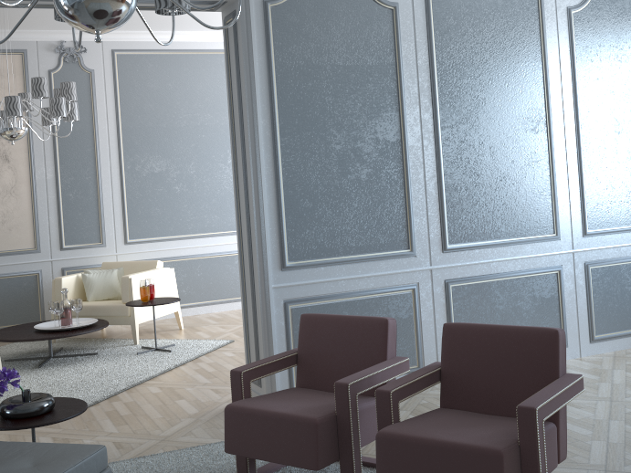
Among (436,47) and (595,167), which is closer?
(436,47)

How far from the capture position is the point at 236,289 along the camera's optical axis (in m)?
8.05

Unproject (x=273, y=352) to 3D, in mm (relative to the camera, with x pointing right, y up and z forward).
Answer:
(-222, -610, 4299)

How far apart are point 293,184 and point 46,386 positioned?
2.21m

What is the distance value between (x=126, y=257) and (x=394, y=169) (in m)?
3.79

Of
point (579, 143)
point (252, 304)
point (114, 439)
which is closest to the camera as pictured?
point (114, 439)

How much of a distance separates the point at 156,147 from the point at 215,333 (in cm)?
200

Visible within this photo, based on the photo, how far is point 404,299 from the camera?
462cm

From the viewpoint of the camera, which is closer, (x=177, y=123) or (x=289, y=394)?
(x=289, y=394)

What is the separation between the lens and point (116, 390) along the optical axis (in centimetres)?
499

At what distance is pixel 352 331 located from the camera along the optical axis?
338 cm

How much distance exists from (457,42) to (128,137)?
3853mm

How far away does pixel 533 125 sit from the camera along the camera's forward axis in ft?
16.3

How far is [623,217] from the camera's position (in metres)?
5.26

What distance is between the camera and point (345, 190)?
175 inches

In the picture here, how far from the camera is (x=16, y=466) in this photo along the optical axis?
257cm

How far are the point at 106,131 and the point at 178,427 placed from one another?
404 centimetres

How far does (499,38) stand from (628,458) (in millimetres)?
2550

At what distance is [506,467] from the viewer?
97.3 inches

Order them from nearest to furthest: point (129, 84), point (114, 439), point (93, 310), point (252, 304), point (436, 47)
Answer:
point (114, 439) < point (252, 304) < point (436, 47) < point (93, 310) < point (129, 84)

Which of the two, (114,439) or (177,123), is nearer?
(114,439)

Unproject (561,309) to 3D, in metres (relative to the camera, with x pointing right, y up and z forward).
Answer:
(1.50, -0.44, 5.06)

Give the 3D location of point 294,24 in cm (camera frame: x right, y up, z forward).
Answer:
(-11, 114, 429)
